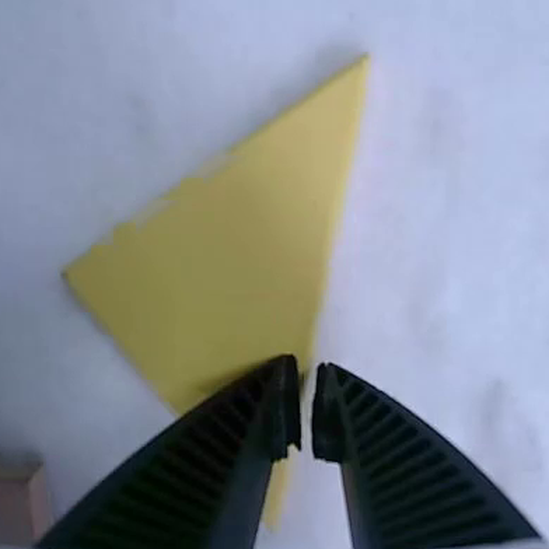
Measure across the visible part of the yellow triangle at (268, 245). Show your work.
Physical span ≈ 3.6 cm
Edge pixels: (213, 165), (316, 315)
Span in pixels = √((316 − 213)² + (315 − 165)²) = 182 px
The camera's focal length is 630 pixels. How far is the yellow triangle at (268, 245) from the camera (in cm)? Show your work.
Depth = focal length × physical span ÷ span in pixels = 630 × 3.6 ÷ 182 = 12.5 cm
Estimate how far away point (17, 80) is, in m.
0.116
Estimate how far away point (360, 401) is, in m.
0.112
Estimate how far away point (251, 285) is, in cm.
12.7
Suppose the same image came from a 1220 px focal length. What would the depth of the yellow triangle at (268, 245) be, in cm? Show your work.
Depth = focal length × physical span ÷ span in pixels = 1220 × 3.6 ÷ 182 = 24.1 cm
